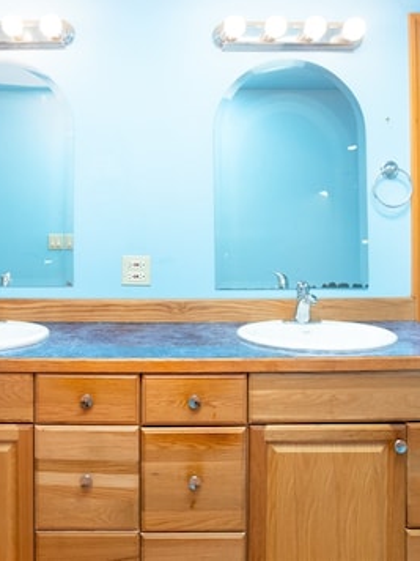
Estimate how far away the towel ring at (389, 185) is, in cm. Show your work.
Edge pixels: (391, 160), (391, 210)
Physical span ≈ 18.3 cm
Span in pixels = 210 - 160 = 50 px
Focal length ≈ 460 px
Depth = focal length × physical span / span in pixels = 460 × 18.3 / 50 = 168.4 cm
